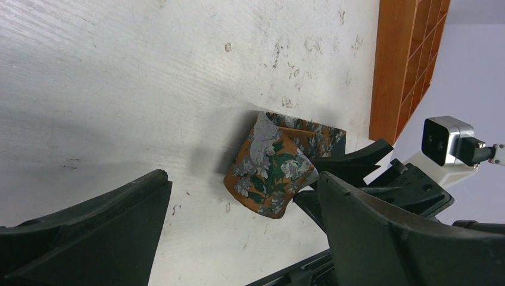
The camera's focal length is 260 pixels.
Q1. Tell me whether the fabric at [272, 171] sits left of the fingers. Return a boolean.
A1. False

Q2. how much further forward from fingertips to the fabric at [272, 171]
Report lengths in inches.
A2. About 1.2 inches

